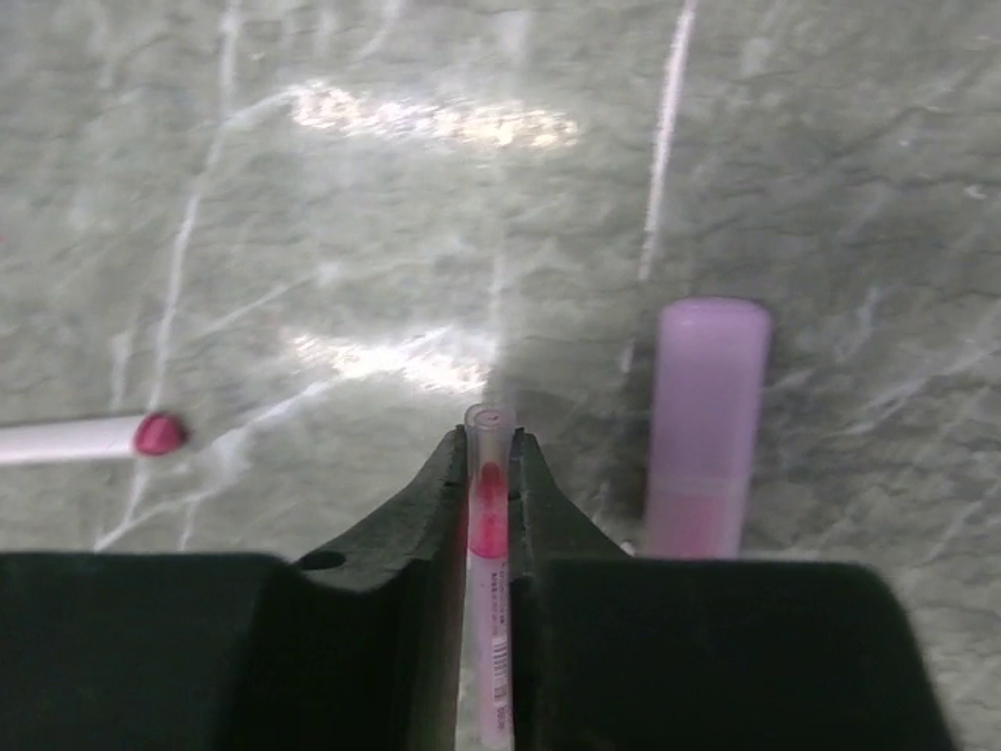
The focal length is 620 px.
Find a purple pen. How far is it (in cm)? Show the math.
Position in the image: (713, 337)
Opposite edges: (653, 424), (754, 432)
Apparent span = sqrt((754 - 653)^2 + (432 - 424)^2) = 101 px
True span: about 2.3 cm
Distance = focal length * true span / apparent span = 620 * 2.3 / 101 = 14.1 cm
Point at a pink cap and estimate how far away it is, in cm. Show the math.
Position in the image: (161, 434)
Opposite edges: (159, 413), (159, 454)
Apparent span = 454 - 413 = 41 px
True span: about 1.2 cm
Distance = focal length * true span / apparent span = 620 * 1.2 / 41 = 18.1 cm
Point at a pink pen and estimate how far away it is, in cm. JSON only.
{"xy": [488, 423], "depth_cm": 15.7}
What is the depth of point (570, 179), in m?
0.147
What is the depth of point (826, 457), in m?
0.156
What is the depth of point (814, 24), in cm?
13.0
